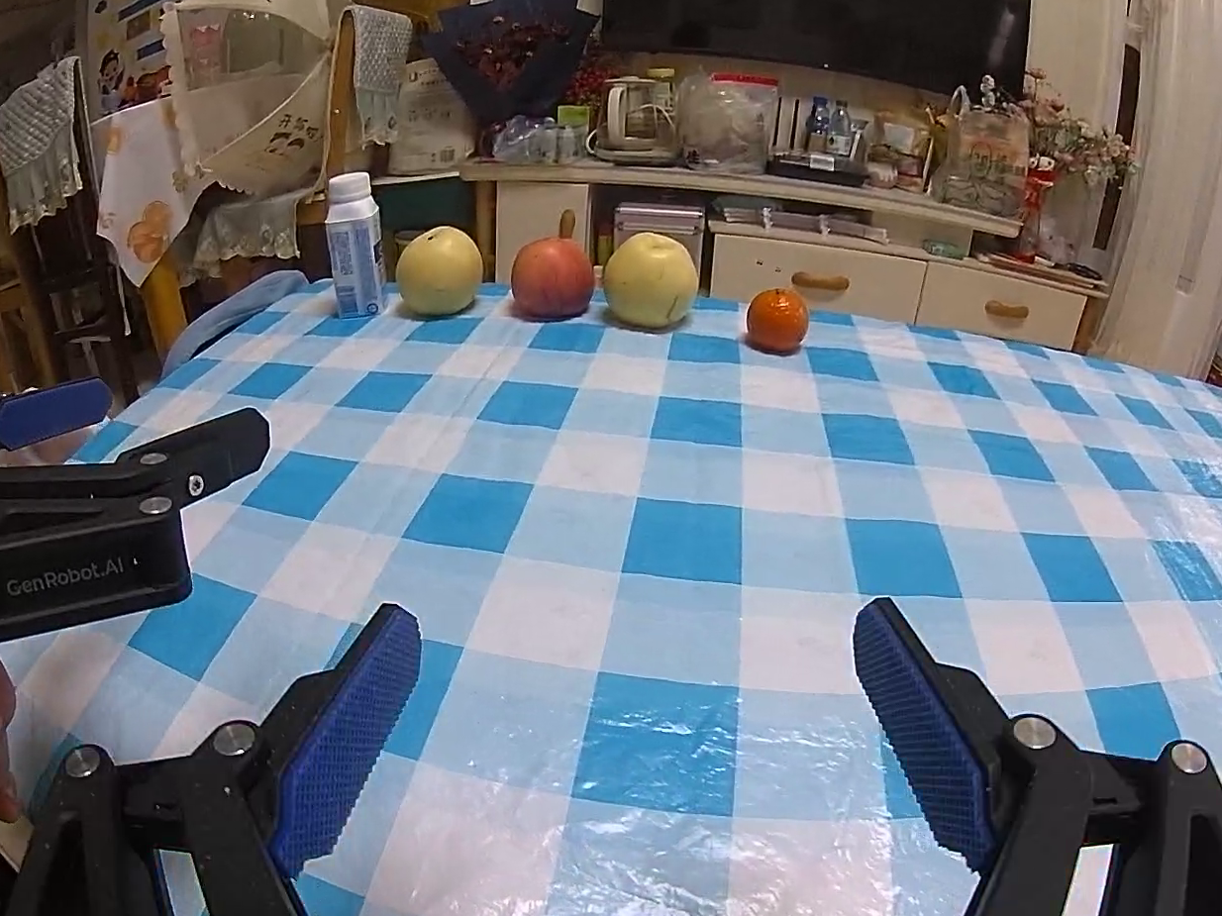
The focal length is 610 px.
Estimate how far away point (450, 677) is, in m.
0.217
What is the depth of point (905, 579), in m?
0.271
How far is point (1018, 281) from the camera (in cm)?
137.2
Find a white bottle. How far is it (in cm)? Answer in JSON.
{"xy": [354, 236], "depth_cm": 48.1}
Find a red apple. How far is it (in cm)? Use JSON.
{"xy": [552, 271], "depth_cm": 49.3}
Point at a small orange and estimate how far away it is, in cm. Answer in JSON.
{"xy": [777, 316], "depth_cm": 46.7}
